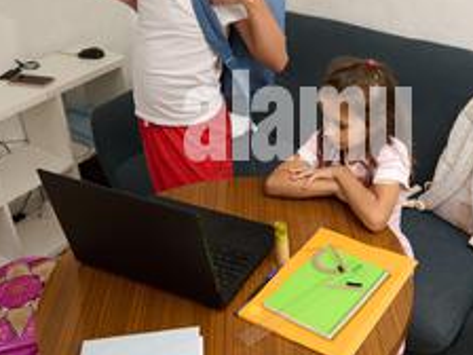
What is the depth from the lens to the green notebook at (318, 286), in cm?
133.6
